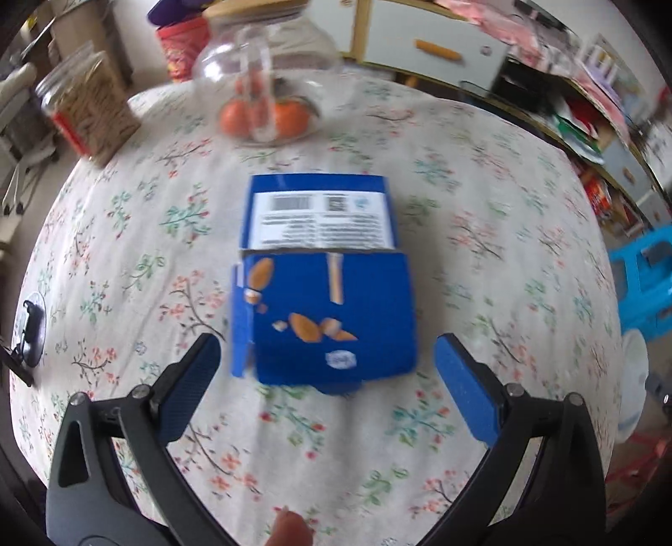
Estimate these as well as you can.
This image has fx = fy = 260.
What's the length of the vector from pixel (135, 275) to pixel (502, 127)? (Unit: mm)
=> Just about 439 mm.
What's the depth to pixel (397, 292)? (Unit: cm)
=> That's 13.6 cm.
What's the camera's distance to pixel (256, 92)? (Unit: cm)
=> Maybe 12.3 cm.
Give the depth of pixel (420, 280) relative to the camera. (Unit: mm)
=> Approximately 166 mm.
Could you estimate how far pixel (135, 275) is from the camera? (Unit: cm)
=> The depth is 15.2 cm.
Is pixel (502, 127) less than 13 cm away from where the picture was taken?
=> no
